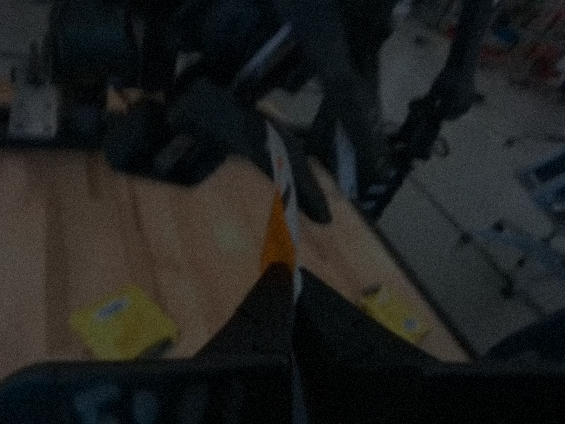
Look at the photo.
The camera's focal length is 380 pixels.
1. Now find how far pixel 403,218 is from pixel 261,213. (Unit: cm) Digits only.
186.8
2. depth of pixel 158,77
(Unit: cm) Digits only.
82.5
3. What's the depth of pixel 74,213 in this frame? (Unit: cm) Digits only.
39.6
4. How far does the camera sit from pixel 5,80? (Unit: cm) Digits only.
52.6
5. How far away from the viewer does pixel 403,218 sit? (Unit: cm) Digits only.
222.7
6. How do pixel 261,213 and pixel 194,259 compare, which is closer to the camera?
pixel 194,259
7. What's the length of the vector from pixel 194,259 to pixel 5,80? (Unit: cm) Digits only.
41.1
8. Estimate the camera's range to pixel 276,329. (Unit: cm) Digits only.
6.9
